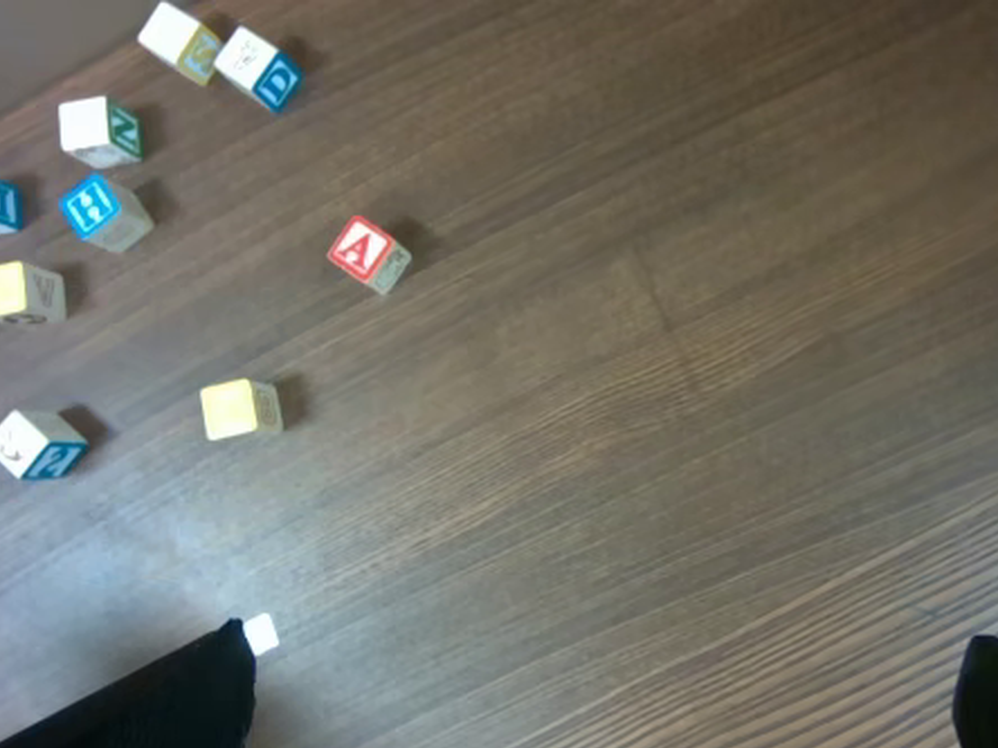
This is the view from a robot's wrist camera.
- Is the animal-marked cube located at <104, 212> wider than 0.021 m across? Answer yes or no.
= yes
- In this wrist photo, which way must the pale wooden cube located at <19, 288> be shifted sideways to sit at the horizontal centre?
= right
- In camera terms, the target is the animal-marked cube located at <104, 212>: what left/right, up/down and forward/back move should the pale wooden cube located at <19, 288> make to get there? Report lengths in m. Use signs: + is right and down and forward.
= 0.051, -0.046, 0.001
